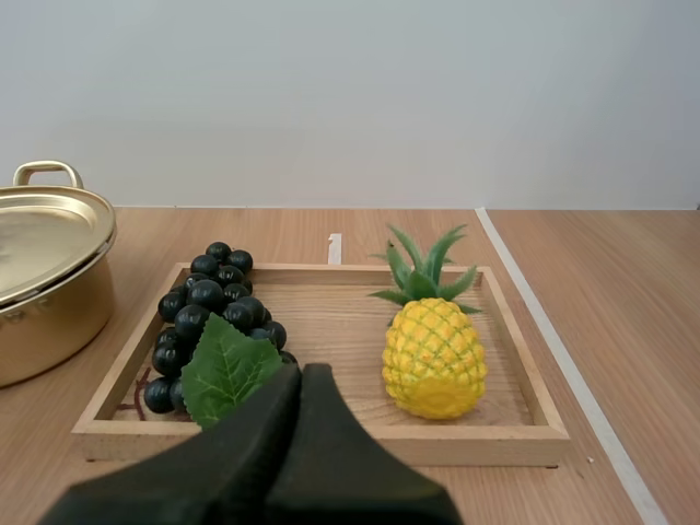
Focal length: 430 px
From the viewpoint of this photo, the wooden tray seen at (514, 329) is twenty-nine centimetres away.
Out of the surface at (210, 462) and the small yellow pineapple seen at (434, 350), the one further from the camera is the small yellow pineapple seen at (434, 350).
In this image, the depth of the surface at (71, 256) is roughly twenty-seven centimetres.
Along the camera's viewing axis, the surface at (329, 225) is forty-six centimetres out.
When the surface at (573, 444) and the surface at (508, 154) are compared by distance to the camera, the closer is the surface at (573, 444).
